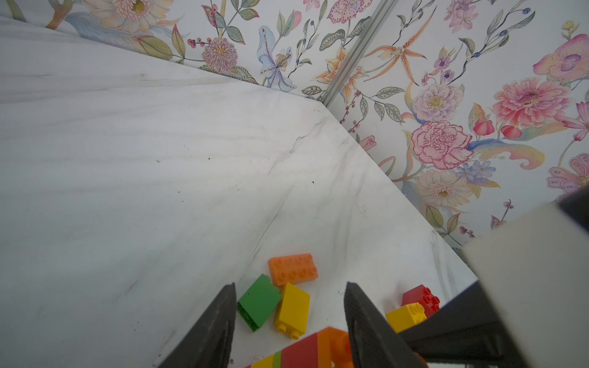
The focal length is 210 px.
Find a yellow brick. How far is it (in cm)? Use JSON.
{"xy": [291, 316], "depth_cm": 21.2}
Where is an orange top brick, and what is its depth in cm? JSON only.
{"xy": [291, 269], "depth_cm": 25.5}
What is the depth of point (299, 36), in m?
0.62
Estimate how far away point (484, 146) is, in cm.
55.1
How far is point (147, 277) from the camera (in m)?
0.19
